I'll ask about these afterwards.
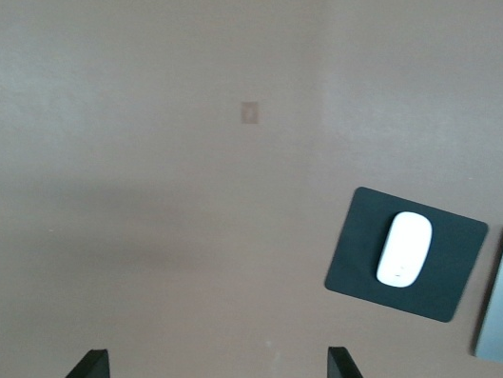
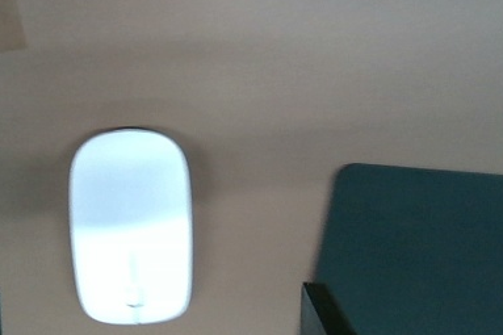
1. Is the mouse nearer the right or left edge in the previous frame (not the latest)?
right
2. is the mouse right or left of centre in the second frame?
left
